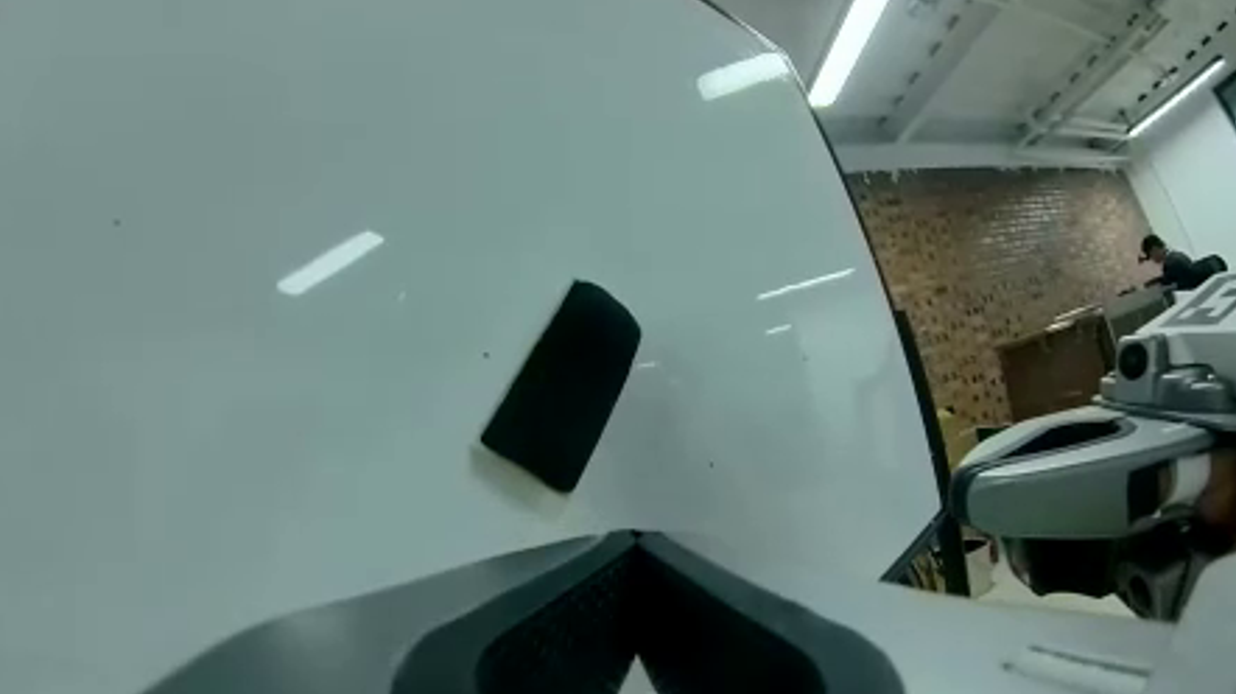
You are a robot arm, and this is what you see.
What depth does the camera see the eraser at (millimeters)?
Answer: 245
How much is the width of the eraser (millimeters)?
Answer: 64
